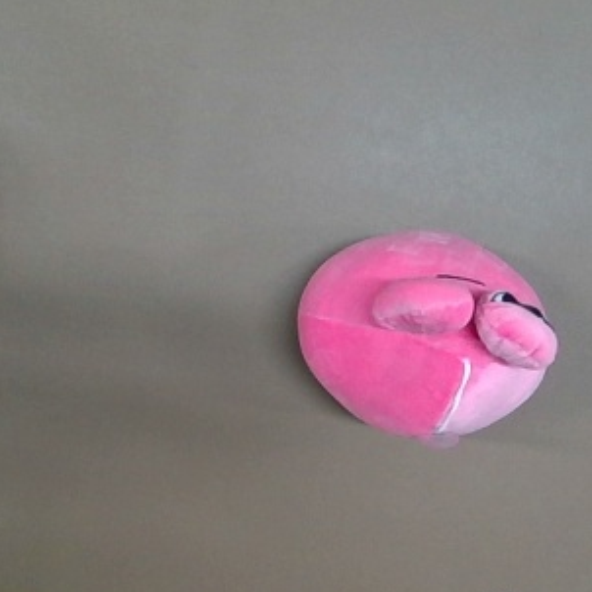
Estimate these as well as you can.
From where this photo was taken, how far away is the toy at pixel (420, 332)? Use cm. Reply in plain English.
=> Close to 47.8 cm.
